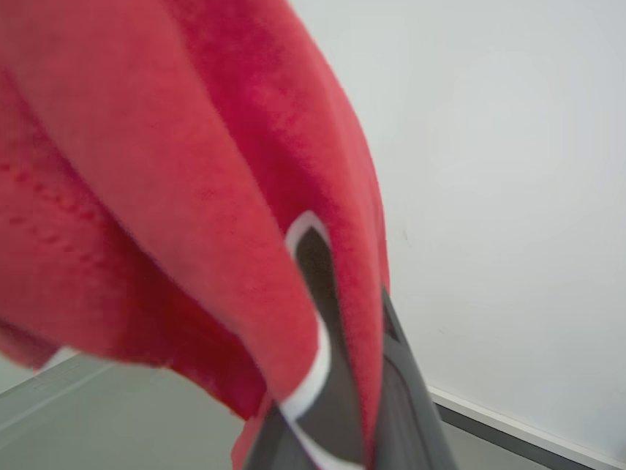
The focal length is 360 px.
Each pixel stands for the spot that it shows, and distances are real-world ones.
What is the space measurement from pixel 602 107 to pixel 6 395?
1.05m

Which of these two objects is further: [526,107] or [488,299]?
[488,299]

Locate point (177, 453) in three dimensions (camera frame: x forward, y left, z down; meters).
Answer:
(0.608, 0.235, 0.375)

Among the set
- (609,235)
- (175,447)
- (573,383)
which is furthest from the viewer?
(175,447)

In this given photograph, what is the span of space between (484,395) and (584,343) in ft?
0.70

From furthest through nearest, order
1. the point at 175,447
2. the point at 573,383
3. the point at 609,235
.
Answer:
the point at 175,447 > the point at 573,383 > the point at 609,235

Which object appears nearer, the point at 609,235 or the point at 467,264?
the point at 609,235

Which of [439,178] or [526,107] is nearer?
[526,107]

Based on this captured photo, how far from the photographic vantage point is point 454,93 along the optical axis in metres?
0.50

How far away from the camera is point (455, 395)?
65.0 centimetres

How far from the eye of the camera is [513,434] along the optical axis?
0.57 metres

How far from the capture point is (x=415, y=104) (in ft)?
1.78

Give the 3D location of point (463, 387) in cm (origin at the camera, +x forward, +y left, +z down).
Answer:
(63.4, -28.5, 29.3)

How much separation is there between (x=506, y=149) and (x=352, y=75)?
0.28 m

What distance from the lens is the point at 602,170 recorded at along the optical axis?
40.3 cm

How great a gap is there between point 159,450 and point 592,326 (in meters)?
0.72

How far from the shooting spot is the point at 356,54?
0.58 m

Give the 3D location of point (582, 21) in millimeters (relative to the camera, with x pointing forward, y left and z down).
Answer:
(380, -308, -248)

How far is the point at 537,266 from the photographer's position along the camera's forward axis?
48.5 cm

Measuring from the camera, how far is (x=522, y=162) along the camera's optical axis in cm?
46.3

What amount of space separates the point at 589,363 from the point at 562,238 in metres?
0.20

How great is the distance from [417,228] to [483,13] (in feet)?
1.03

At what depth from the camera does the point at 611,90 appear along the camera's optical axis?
37.8 centimetres
